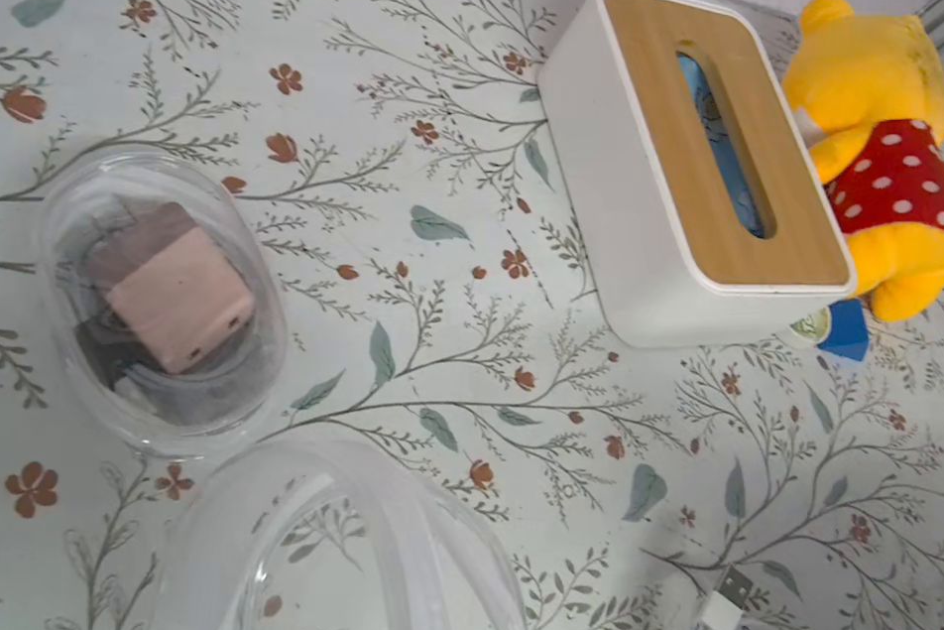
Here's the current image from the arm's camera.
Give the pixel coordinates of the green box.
Not found.
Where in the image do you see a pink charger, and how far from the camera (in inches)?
<176, 295>, 9.4 inches
